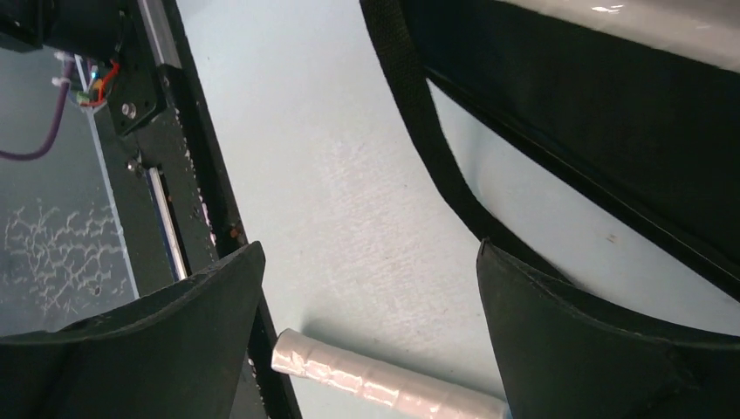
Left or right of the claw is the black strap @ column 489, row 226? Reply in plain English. Hmm, right.
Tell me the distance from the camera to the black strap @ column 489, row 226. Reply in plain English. The depth is 23.1cm.
